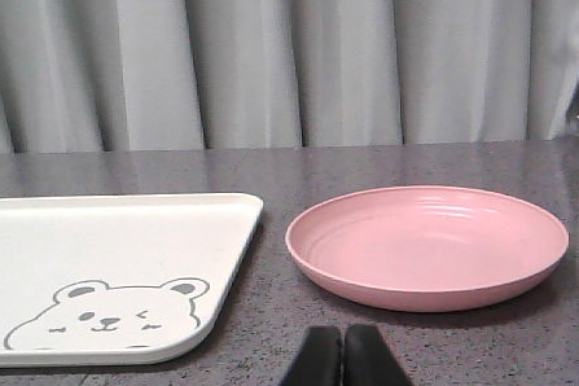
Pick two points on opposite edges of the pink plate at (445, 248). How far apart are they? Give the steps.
Actual span ≈ 18.9 cm
Edge pixels: (288, 248), (567, 248)
Span in pixels = 567 - 288 = 279 px
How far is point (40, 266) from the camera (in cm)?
48.8
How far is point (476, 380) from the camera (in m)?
0.336
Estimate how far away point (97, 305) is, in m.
0.423
